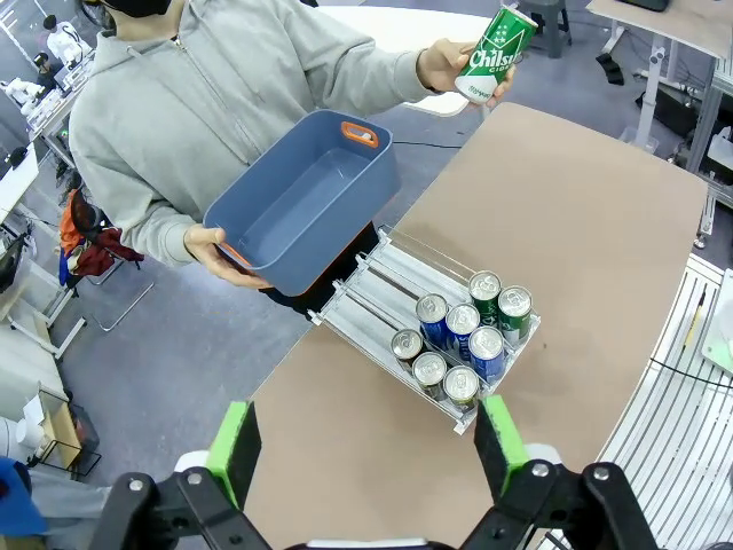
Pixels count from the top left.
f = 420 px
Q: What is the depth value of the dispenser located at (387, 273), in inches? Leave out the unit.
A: 33.4
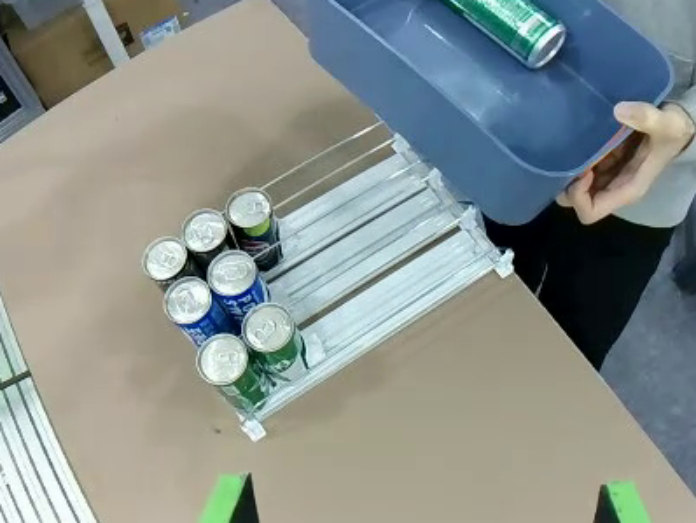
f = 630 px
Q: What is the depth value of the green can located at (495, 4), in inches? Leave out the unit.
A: 21.5
